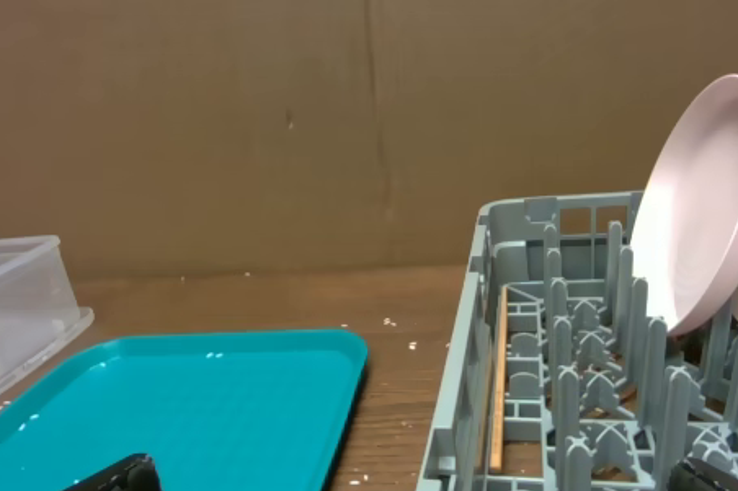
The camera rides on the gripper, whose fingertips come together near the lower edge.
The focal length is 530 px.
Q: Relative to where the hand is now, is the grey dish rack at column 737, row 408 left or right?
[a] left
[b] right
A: [b]
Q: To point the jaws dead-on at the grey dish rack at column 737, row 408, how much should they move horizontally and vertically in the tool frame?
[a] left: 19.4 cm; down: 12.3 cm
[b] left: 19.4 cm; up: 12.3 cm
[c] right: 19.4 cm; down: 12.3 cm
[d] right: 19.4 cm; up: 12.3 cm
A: [c]
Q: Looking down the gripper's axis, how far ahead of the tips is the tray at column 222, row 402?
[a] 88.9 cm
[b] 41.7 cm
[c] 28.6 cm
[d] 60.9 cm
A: [c]
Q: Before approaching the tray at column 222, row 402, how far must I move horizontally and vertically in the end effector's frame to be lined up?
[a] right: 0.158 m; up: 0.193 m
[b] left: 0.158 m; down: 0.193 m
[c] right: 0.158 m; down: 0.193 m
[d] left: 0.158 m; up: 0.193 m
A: [b]
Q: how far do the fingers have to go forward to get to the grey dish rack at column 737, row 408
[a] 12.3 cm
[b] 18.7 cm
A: [b]
